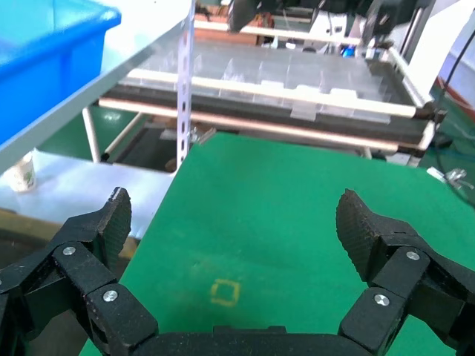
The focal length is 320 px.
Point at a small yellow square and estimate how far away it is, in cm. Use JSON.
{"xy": [223, 291], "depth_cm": 47.5}
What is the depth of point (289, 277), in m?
0.502
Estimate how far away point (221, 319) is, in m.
0.443
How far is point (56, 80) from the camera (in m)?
0.254
